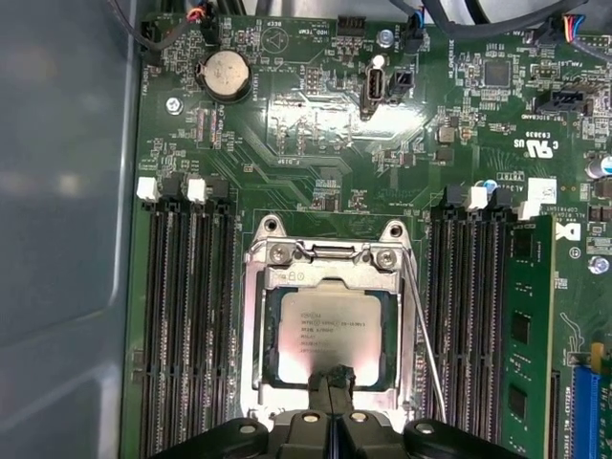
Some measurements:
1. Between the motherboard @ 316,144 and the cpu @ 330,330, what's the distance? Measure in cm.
8 cm
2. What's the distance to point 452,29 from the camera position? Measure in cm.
16 cm
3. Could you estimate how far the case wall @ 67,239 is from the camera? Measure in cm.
13 cm
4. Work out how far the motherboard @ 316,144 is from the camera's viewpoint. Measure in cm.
17 cm
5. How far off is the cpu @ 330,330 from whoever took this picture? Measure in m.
0.16 m
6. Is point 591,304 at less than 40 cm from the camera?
yes
